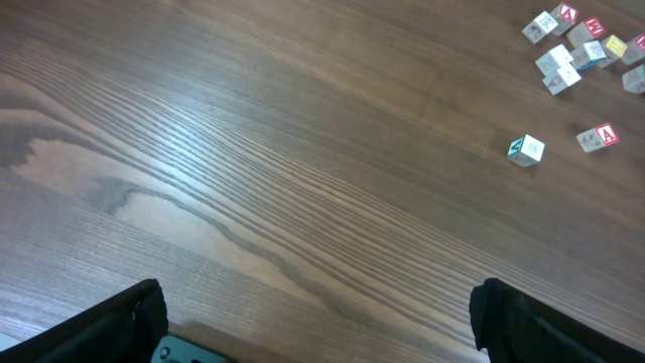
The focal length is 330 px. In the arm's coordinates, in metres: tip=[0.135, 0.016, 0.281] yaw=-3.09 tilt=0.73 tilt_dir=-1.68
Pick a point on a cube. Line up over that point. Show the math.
Cube: pixel (527, 146)
Where the gripper would land: (283, 276)
Error right in the image ≈ 0.318 m
Error up in the image ≈ 0.171 m
Image right, in the arm's axes = (cos(yaw), sin(yaw)) = (cos(-3.09), sin(-3.09)) = (-0.999, -0.052)
Image up, in the arm's axes = (-sin(yaw), cos(yaw)) = (0.052, -0.999)
Move = error right · image right + error up · image up = 0.318 · (-0.999, -0.052) + 0.171 · (0.052, -0.999) = (-0.309, -0.187) m
Goal = tip + move = (0.135, 0.016) + (-0.309, -0.187) = (-0.174, -0.171) m
Distance to move = √((-0.309)² + (-0.187)²) = 0.361 m
Lined up before moving (within 0.02 m)? 0.361 ≥ 0.02, so no
